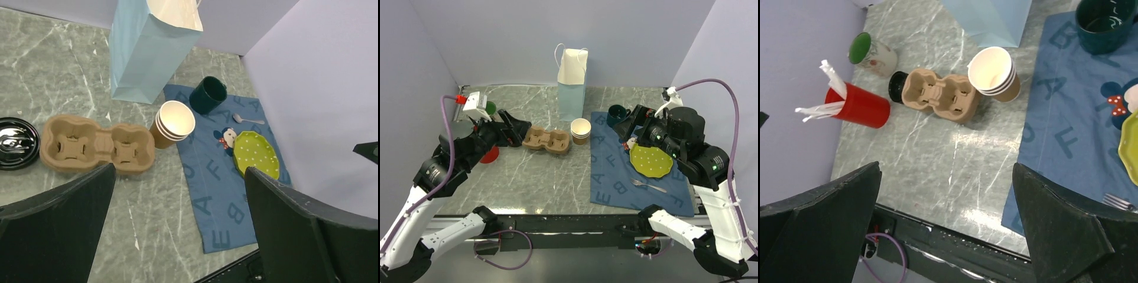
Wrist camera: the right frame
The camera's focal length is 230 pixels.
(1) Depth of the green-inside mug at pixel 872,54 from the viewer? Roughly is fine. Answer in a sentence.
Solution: That's 68 centimeters.
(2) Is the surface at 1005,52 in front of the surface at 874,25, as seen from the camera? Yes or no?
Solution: Yes
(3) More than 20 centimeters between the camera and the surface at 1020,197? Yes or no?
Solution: No
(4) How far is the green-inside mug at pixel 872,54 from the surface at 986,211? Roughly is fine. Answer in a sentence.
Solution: That's roughly 54 centimeters.
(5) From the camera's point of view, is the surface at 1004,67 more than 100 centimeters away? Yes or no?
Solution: No
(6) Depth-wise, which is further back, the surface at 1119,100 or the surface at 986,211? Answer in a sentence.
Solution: That's the surface at 986,211.
